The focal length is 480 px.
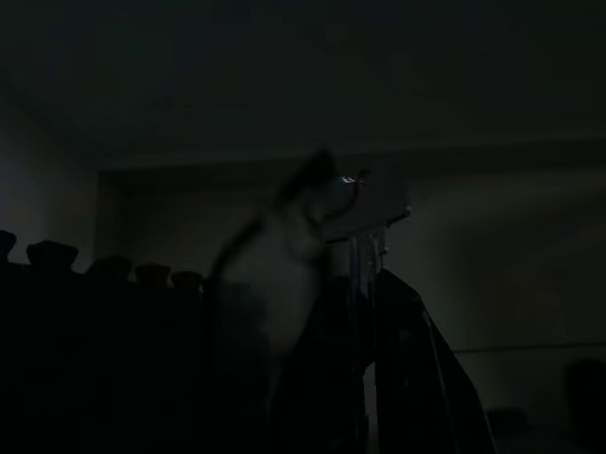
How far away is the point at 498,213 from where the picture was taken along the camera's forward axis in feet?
2.407

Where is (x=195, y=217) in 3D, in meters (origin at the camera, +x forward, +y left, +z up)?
(0.785, 0.175, 0.016)

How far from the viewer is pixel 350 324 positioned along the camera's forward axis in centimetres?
8.4

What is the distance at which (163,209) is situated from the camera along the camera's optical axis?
2.608 ft

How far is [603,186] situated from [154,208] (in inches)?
28.63

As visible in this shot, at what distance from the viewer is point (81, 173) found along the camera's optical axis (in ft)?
2.307

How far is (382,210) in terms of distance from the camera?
115 mm

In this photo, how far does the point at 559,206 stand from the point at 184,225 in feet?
1.968

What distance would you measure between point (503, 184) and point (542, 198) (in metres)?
0.064

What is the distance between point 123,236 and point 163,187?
0.101 m

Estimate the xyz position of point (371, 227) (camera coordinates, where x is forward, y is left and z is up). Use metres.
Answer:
(0.113, -0.016, 0.000)

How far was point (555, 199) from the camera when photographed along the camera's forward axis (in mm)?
734

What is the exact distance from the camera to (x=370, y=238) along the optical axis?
0.111 m

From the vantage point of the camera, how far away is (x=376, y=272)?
0.101m

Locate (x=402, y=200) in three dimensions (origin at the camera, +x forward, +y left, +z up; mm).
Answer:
(116, -24, 6)

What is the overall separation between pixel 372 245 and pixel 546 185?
0.740 metres

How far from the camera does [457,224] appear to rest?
2.401 feet
